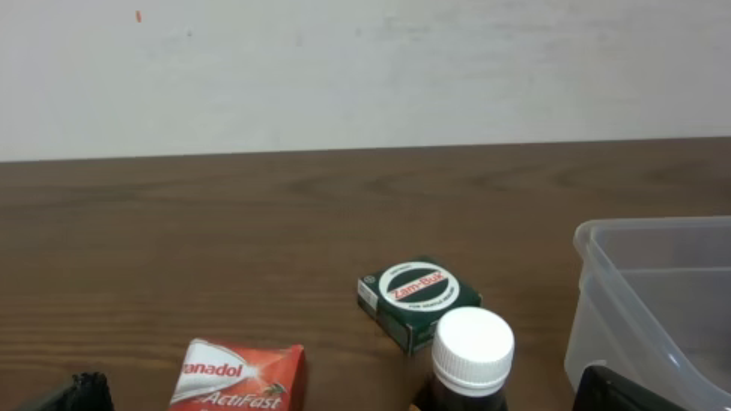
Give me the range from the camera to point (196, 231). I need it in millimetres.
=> Depth: 463 mm.
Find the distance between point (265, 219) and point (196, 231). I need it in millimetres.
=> Approximately 68 mm.
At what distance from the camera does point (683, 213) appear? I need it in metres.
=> The depth is 0.489 m.
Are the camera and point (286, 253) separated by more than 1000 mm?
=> No.
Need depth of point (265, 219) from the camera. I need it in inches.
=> It's about 19.0 in away.
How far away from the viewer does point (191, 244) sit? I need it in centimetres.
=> Estimated at 44.4 cm.
